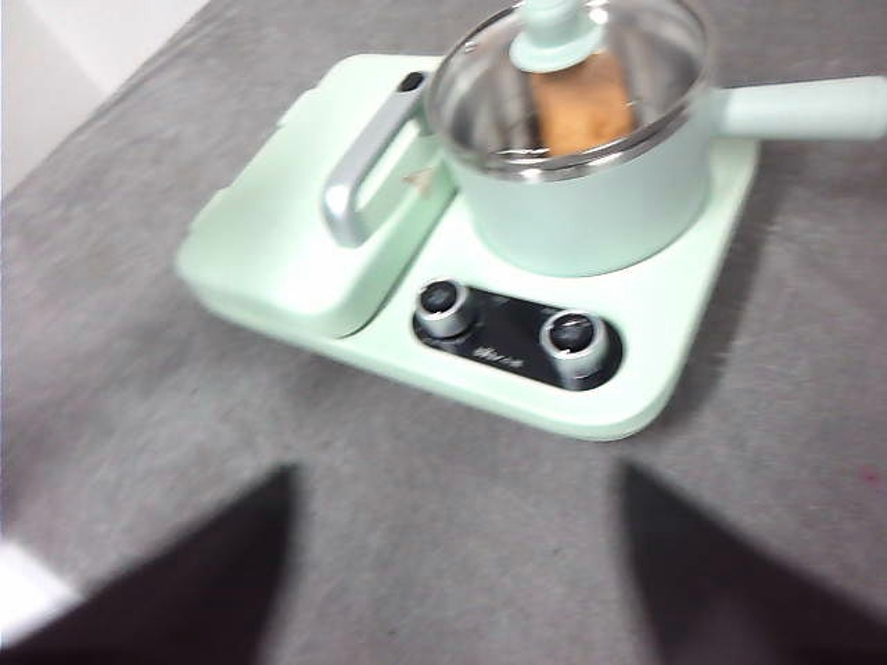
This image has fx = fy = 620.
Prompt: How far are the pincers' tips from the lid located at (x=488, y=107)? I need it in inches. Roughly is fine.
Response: 12 in

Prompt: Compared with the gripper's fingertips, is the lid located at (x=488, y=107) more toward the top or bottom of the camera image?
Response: top

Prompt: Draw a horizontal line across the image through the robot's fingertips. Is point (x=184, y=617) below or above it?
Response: below

